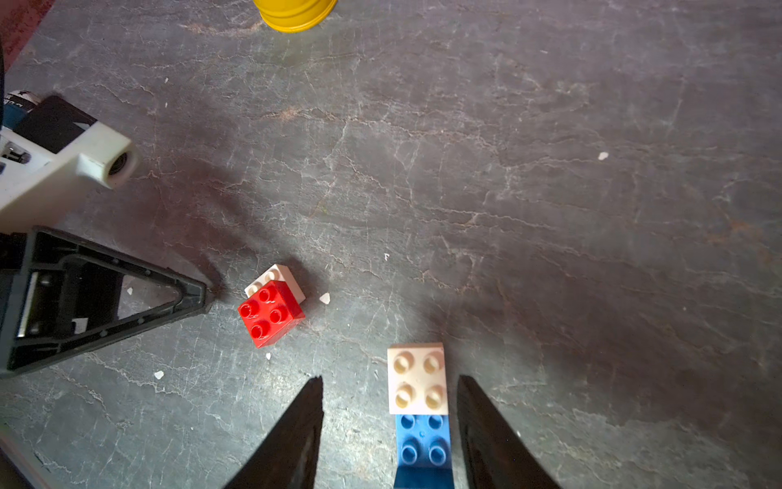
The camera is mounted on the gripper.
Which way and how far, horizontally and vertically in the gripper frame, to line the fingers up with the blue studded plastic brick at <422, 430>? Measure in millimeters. right: 20 millimeters, down: 77 millimeters
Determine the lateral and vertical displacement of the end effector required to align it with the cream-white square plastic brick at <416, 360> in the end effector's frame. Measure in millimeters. right: 16 millimeters, down: 35 millimeters
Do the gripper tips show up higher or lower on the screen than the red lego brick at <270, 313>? lower
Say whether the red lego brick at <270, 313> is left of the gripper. yep
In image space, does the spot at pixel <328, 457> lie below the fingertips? yep
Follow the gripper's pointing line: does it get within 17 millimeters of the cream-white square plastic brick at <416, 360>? nope
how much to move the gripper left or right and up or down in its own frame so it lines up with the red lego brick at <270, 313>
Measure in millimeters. left: 80 millimeters, down: 38 millimeters
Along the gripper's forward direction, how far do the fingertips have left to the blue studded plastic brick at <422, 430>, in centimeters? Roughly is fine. 4 centimeters
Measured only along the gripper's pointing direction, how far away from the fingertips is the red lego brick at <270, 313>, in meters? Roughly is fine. 0.08 meters
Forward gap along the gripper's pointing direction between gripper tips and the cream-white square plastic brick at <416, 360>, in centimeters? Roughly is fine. 4 centimeters
